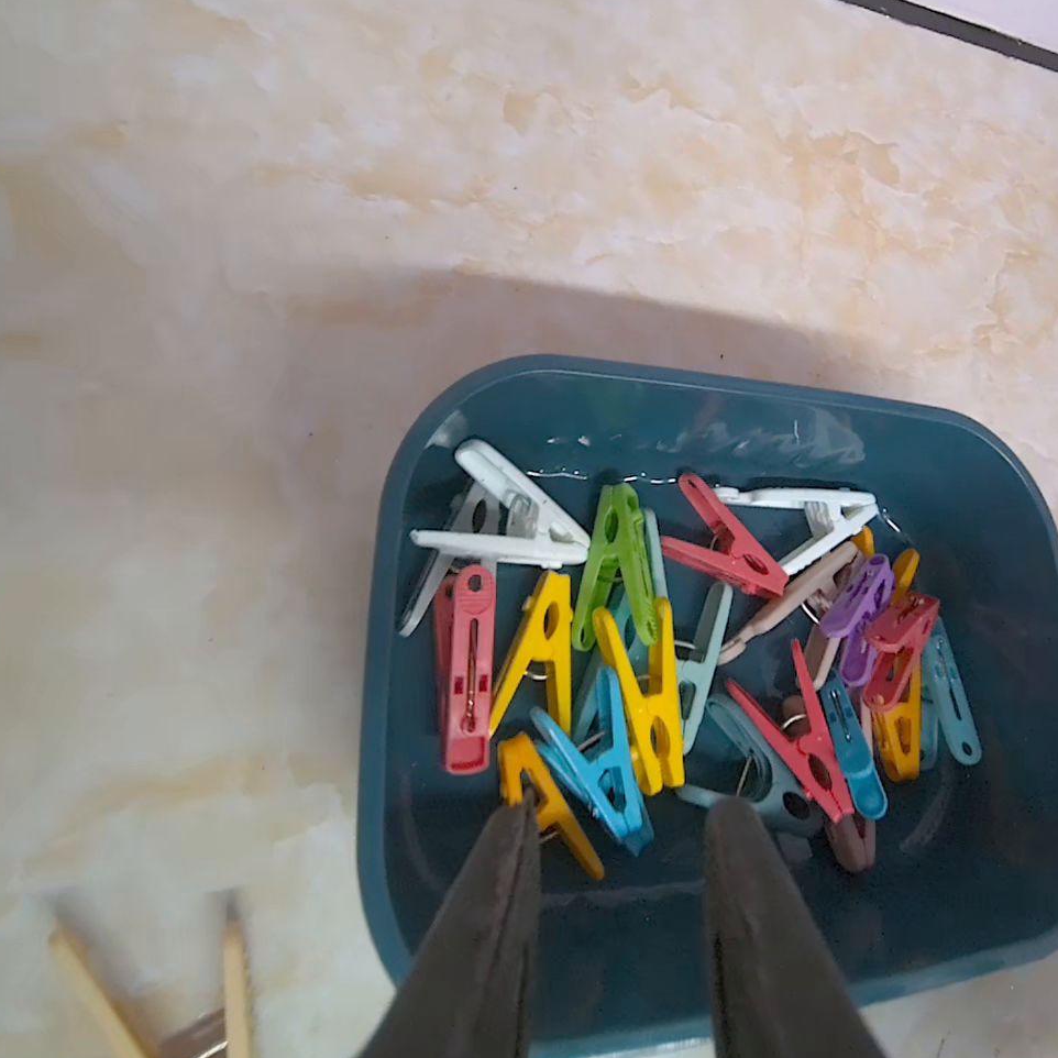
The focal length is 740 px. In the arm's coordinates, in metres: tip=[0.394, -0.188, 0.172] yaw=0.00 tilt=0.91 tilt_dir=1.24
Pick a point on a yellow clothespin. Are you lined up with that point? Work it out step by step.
Yellow clothespin: at (519, 752)
Spot straight below the gripper: (421, 796)
Error right in the picture ≈ 0.028 m
Error up in the picture ≈ 0.012 m
Picture right, in the arm's axes = (cos(yaw), sin(yaw)) = (cos(0.00), sin(0.00)) = (1.000, 0.000)
Picture up, in the arm's axes = (-sin(yaw), cos(yaw)) = (0.000, 1.000)
Move = error right × picture right + error up × picture up = 0.028 × (1.000, 0.000) + 0.012 × (0.000, 1.000) = (0.028, 0.012) m
New position = tip + move = (0.394, -0.188) + (0.028, 0.012) = (0.422, -0.176) m
Length of the move = √(0.028² + 0.012²) = 0.030 m
Lined up (within 0.02 m)? 0.030 ≥ 0.02, so no
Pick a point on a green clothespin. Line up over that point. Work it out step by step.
Green clothespin: at (621, 528)
Spot straight below the gripper: (421, 796)
Error right in the picture ≈ 0.060 m
Error up in the picture ≈ 0.080 m
Picture right, in the arm's axes = (cos(yaw), sin(yaw)) = (cos(0.00), sin(0.00)) = (1.000, 0.000)
Picture up, in the arm's axes = (-sin(yaw), cos(yaw)) = (0.000, 1.000)
Move = error right × picture right + error up × picture up = 0.060 × (1.000, 0.000) + 0.080 × (0.000, 1.000) = (0.060, 0.080) m
New position = tip + move = (0.394, -0.188) + (0.060, 0.080) = (0.454, -0.108) m
Length of the move = √(0.060² + 0.080²) = 0.100 m
Lined up to begin with (within 0.02 m)? 0.100 ≥ 0.02, so no
